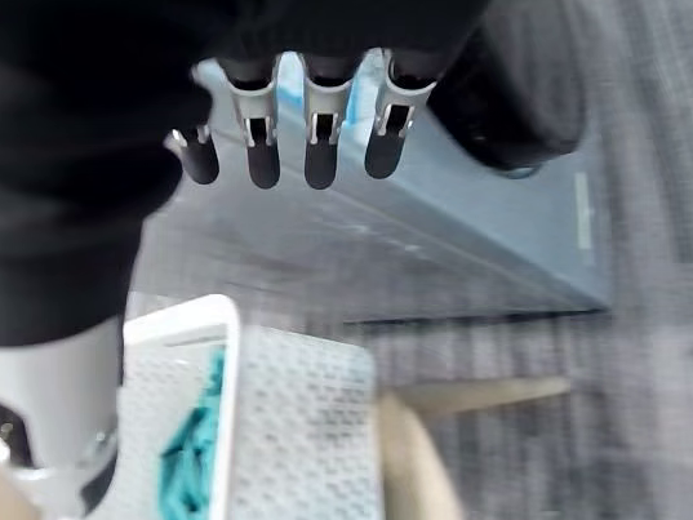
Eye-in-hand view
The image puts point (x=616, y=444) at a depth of 665 mm.
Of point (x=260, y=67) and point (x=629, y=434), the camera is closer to point (x=260, y=67).
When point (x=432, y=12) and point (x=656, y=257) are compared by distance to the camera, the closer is point (x=432, y=12).
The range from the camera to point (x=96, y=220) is 65 mm.
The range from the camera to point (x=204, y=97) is 67 mm.
